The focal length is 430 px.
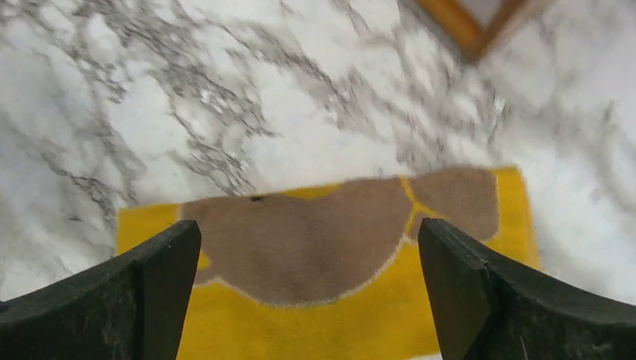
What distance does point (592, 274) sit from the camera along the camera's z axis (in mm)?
269

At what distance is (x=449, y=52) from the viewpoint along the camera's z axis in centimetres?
29.9

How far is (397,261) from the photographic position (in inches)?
9.93

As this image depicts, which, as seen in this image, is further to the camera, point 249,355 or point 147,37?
point 147,37

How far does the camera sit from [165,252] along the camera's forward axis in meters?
0.118

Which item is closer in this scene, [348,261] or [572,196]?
[348,261]

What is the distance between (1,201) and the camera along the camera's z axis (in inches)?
10.59

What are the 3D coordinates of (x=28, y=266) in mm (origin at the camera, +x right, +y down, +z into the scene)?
(-175, 52, 261)

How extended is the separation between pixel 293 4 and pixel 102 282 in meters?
0.260

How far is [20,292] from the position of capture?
0.258 meters

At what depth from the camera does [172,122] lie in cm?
28.2

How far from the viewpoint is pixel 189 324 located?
0.790 feet

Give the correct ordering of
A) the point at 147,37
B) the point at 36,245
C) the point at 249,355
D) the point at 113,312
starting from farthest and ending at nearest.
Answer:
the point at 147,37 → the point at 36,245 → the point at 249,355 → the point at 113,312

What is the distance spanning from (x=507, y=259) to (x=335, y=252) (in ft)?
0.514

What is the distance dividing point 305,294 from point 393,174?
0.096m

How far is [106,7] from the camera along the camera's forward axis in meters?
0.298

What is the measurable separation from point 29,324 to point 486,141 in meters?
0.275

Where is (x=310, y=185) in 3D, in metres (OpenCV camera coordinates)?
(-0.005, 0.004, 0.276)

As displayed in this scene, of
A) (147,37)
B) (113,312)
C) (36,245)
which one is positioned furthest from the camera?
(147,37)

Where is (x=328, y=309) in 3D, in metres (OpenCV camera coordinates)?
(0.006, 0.074, 0.245)

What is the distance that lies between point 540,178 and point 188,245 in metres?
0.240

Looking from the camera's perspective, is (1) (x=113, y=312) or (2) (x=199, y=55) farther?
(2) (x=199, y=55)

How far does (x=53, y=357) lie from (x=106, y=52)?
268mm
